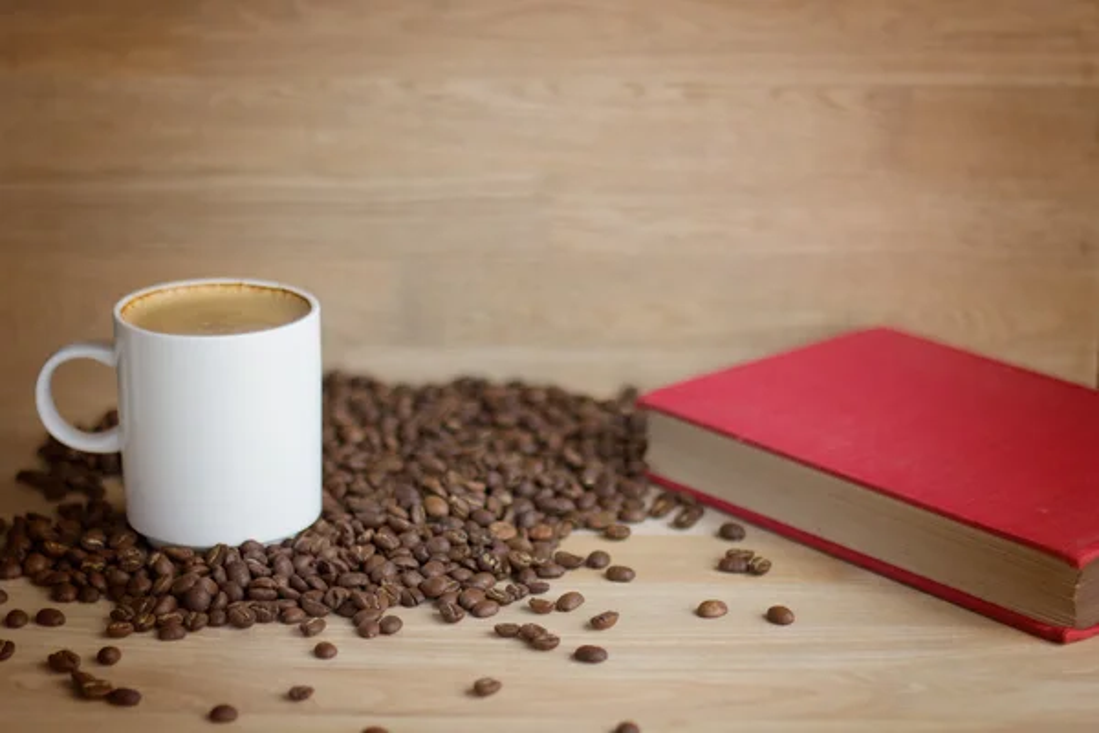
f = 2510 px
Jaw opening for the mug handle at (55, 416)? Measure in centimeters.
roughly 3.5 centimeters
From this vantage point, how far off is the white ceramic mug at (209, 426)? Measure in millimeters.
roughly 979 millimeters
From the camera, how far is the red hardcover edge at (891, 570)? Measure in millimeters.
roughly 1002 millimeters
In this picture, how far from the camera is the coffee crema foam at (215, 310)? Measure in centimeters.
roughly 102.1 centimeters
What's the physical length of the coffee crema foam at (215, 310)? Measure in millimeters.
roughly 77 millimeters
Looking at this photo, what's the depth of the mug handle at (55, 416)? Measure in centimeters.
roughly 101.1 centimeters
